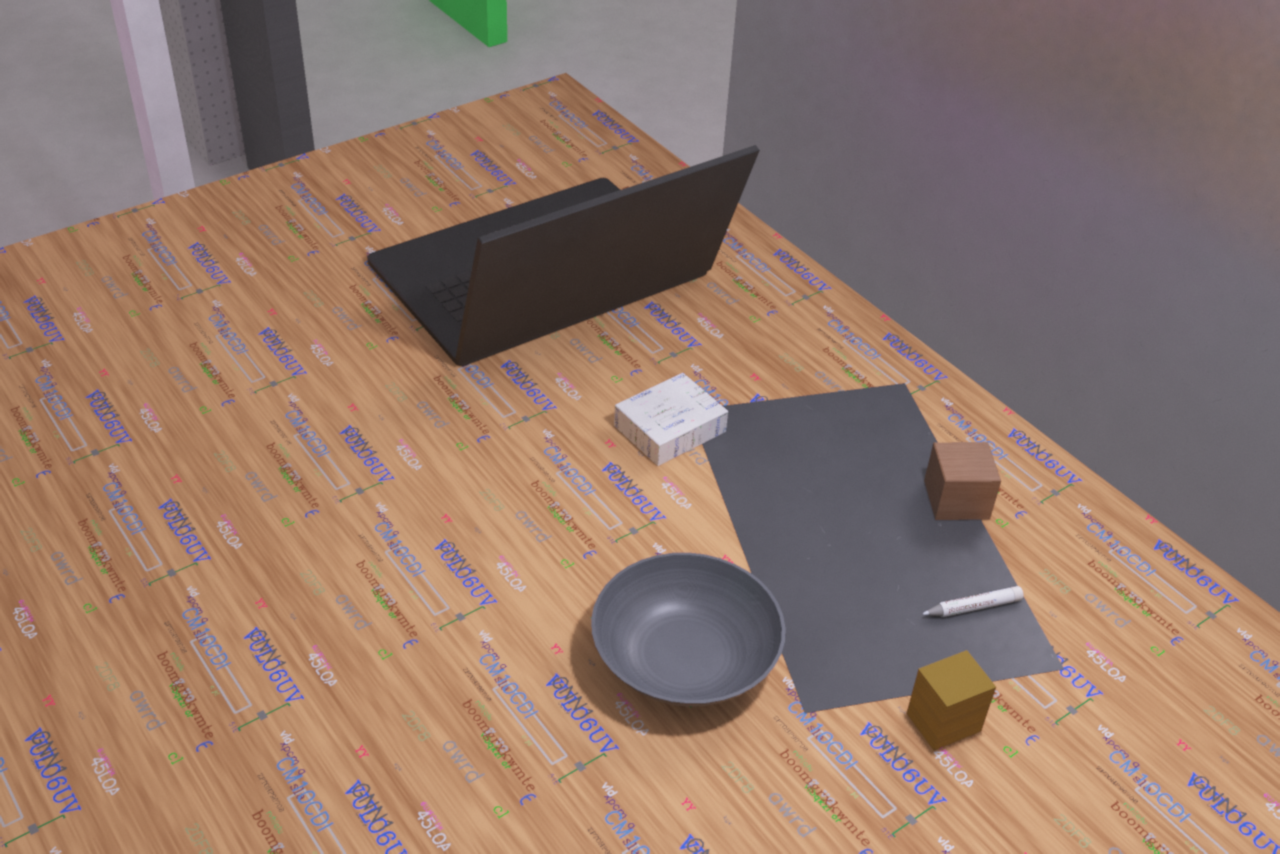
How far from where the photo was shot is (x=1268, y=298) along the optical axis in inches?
60.98

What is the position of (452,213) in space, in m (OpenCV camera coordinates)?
(-0.223, -0.253, 1.711)

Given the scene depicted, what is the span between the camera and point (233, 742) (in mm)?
1151

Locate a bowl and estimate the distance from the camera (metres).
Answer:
[688, 628], 1.252 metres

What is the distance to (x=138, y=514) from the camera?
1330 millimetres

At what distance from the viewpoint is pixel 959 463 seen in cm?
134.8

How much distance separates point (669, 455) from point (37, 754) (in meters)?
0.616

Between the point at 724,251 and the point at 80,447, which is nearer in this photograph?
the point at 80,447

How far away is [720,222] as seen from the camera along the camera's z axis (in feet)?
5.098

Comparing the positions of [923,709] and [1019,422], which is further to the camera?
[1019,422]

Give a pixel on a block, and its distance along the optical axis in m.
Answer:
[950,700], 1.137 m

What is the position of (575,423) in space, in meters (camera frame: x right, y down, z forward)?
(-0.065, -0.004, 1.447)

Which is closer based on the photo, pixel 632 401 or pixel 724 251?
pixel 632 401

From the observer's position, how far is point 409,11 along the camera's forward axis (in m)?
4.092

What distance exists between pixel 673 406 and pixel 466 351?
0.740ft

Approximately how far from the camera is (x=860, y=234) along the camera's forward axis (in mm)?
2072

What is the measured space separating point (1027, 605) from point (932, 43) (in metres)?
0.829

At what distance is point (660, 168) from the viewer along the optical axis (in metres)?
1.803

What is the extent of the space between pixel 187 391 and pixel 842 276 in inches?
40.94
